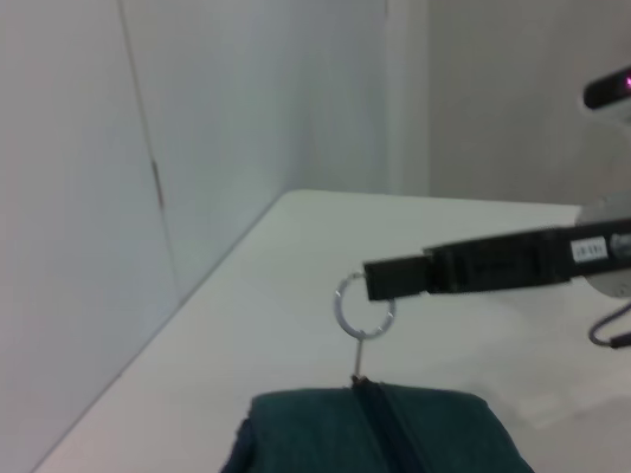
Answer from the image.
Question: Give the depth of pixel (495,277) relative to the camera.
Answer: 14.5 inches.

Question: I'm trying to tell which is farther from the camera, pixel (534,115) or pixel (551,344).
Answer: Pixel (534,115).

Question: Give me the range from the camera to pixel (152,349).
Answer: 23.3 inches.

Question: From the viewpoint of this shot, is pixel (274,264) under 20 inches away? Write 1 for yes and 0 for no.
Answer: 0

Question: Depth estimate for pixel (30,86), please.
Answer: 17.3 inches.

